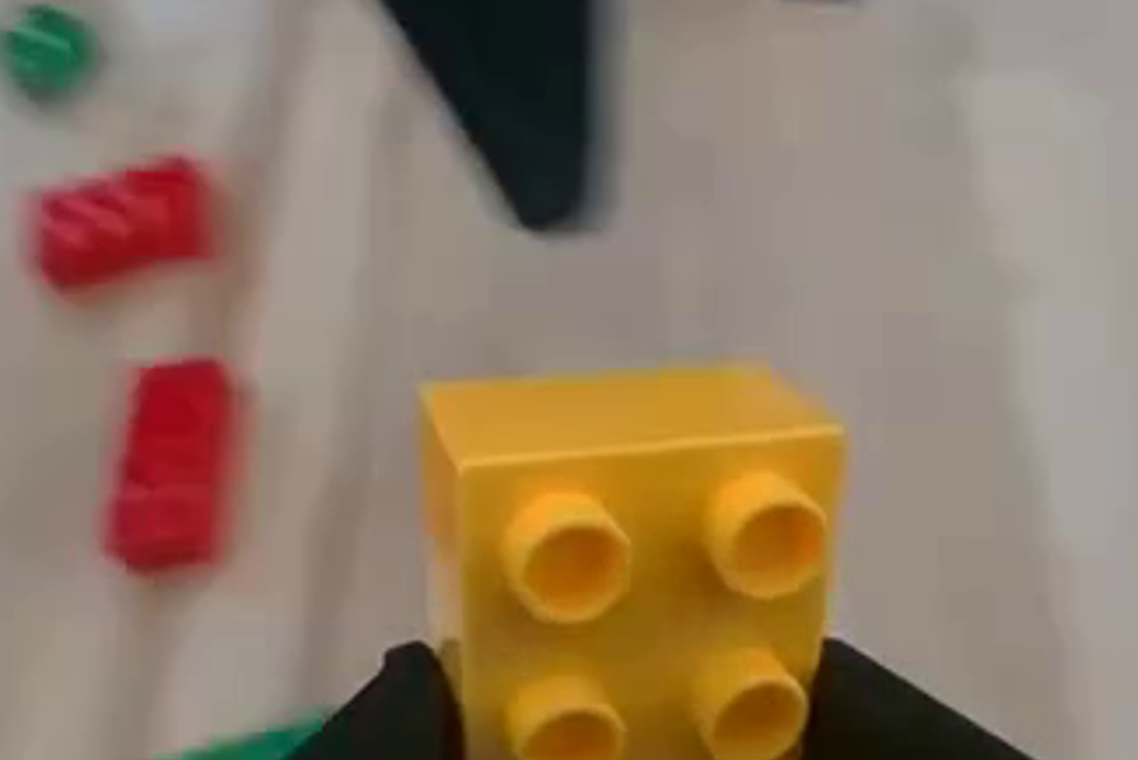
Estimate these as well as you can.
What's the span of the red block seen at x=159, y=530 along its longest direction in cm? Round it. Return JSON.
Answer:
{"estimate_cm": 6}
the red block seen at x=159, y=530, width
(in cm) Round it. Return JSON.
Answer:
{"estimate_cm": 3}
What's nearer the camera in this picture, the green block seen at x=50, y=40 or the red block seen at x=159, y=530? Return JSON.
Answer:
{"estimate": "red block"}
